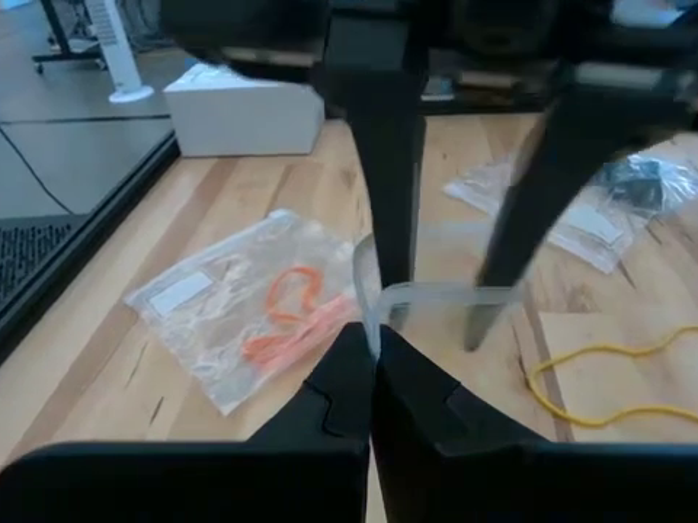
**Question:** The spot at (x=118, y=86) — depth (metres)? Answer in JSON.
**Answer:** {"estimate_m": 3.013}

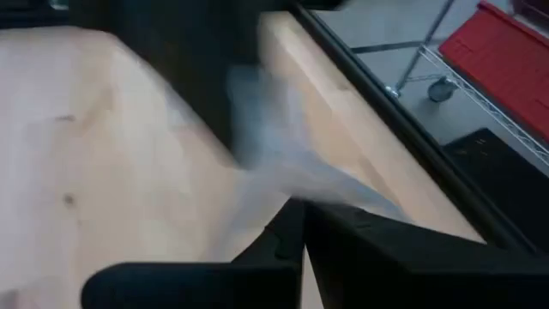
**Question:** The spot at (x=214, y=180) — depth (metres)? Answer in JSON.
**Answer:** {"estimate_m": 0.247}

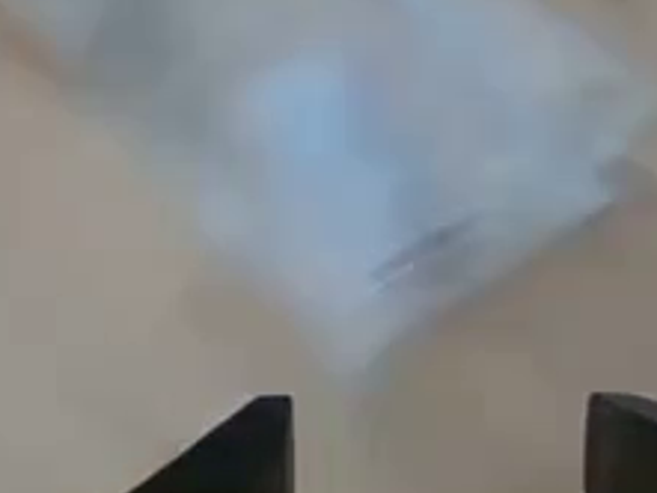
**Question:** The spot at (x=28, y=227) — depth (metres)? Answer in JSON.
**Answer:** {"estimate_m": 0.214}

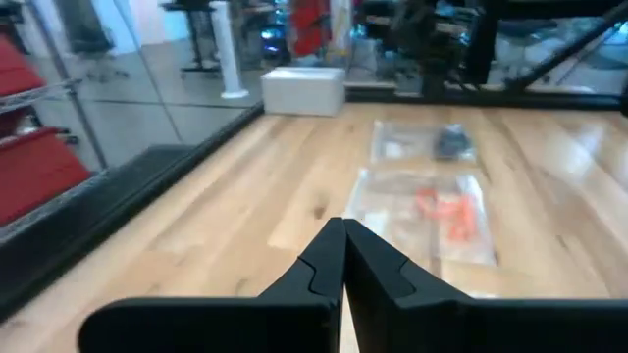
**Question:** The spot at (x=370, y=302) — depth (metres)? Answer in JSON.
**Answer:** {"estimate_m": 0.072}

